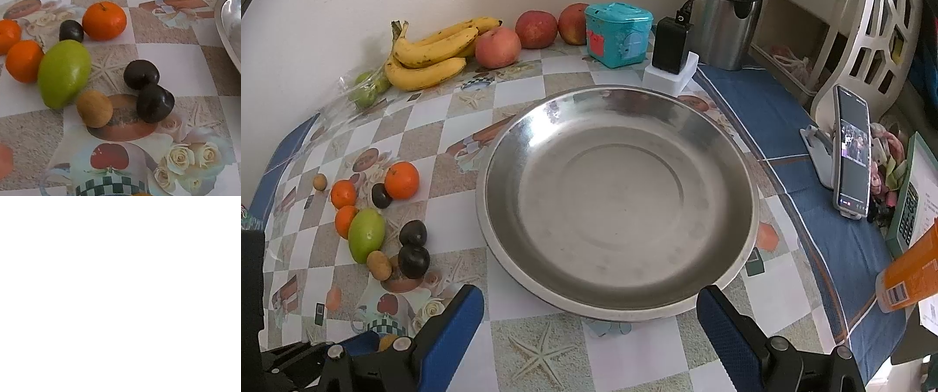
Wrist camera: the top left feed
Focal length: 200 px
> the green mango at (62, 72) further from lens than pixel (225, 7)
no
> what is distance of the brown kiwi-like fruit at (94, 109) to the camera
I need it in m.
approx. 0.131 m
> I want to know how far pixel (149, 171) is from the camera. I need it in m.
approx. 0.131 m
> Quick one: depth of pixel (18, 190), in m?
approx. 0.121 m
